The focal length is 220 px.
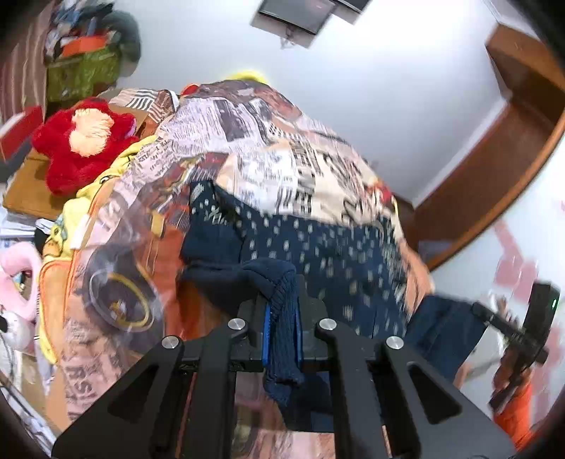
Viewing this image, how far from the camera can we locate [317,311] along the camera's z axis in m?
0.087

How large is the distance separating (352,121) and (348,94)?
240mm

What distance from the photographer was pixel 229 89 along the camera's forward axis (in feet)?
2.050

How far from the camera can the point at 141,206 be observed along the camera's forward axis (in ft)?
0.899

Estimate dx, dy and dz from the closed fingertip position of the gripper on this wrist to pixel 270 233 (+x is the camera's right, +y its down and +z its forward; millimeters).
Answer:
(-21, -25, 239)

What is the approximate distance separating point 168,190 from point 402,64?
1758 millimetres

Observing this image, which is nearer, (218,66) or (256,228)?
(256,228)

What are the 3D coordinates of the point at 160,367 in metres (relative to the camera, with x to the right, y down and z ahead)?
(-0.039, 0.044, 0.050)

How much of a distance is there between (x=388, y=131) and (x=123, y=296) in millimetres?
1995

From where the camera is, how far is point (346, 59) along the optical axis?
3.678 ft

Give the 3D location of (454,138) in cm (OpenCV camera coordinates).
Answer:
(177.1, -91.4, 157.6)

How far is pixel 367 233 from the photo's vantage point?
434 millimetres

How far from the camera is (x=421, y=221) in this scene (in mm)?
2074

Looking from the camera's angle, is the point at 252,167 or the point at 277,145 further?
the point at 277,145

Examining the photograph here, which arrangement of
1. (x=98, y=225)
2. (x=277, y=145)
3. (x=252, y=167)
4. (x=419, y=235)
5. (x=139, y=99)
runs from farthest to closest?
(x=419, y=235) > (x=139, y=99) > (x=277, y=145) > (x=252, y=167) > (x=98, y=225)

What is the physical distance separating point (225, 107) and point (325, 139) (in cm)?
37.3

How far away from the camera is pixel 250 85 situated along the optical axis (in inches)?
26.96

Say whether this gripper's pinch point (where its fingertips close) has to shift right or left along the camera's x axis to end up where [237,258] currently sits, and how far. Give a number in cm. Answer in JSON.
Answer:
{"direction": "left", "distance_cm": 7.2}

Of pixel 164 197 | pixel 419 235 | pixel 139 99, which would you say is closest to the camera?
pixel 164 197

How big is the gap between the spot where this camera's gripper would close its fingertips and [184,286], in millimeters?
209

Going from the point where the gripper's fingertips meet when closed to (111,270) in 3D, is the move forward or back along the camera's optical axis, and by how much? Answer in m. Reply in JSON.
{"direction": "forward", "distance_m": 0.076}

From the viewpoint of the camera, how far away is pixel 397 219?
0.660 metres

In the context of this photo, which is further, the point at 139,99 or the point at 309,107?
the point at 309,107

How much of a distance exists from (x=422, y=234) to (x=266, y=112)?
83.78 inches

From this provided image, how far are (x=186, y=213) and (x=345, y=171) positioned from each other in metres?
0.466

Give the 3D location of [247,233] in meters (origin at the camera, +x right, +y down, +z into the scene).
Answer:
(-0.060, 0.010, 0.359)

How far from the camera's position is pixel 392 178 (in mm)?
2012
